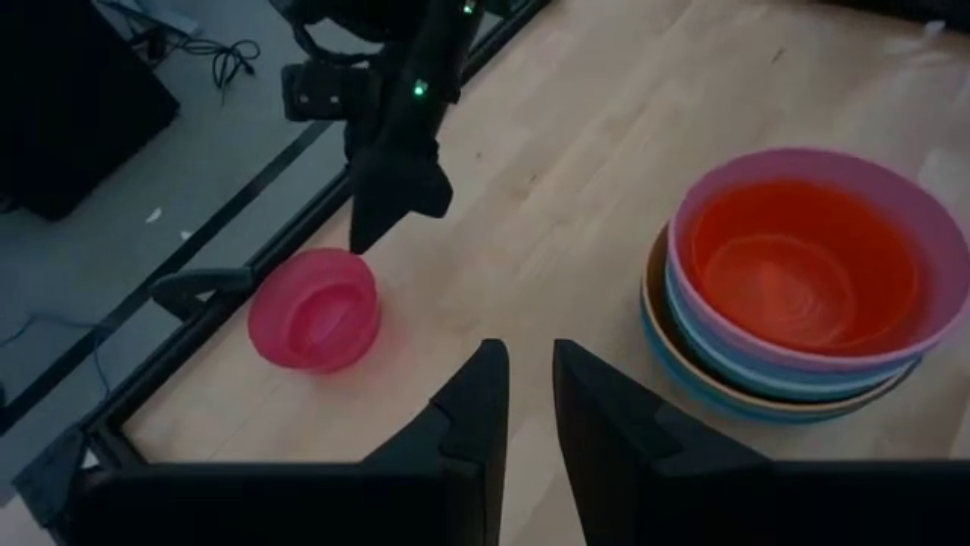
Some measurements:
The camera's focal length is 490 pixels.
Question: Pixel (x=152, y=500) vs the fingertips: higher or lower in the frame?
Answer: Lower.

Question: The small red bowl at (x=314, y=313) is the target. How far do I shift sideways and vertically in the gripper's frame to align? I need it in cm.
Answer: Left: 18.1 centimeters / down: 14.0 centimeters.

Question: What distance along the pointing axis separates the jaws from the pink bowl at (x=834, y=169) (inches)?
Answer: Around 8.6 inches.

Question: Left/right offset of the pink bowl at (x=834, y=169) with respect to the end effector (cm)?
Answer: Right: 20.9 centimeters.

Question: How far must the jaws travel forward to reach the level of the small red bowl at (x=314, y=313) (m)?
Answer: Around 0.340 meters.

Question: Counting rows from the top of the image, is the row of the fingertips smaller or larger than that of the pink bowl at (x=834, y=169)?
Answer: Larger.

